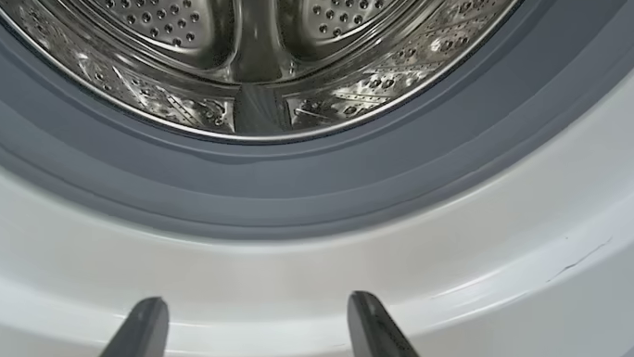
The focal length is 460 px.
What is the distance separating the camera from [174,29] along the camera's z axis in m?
0.44

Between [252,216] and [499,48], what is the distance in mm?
135

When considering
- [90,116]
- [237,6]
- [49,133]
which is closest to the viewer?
[49,133]

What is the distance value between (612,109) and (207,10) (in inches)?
13.94

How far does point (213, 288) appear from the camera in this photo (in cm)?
23.1

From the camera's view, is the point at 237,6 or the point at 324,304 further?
the point at 237,6

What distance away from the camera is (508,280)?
247 millimetres

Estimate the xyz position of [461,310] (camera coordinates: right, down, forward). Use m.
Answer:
(0.080, 0.073, 0.252)

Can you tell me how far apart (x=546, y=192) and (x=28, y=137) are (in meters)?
0.23

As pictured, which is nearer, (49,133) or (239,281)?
(49,133)

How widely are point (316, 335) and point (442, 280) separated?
7.7cm

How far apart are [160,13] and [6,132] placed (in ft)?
1.00

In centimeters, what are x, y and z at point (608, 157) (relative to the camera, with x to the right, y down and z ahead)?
(13.1, -0.9, 21.6)

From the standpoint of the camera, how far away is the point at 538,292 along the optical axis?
0.25m

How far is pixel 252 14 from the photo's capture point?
0.45 m

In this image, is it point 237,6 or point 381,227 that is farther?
point 237,6

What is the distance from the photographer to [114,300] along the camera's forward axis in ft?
0.72

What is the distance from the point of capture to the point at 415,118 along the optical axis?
0.753 feet

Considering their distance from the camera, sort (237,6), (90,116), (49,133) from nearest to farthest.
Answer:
(49,133), (90,116), (237,6)

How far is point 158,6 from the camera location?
0.42m

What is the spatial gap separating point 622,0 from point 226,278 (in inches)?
7.85

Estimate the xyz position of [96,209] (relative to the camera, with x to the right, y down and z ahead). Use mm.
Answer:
(-94, 13, 184)

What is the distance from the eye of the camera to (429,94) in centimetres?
23.8
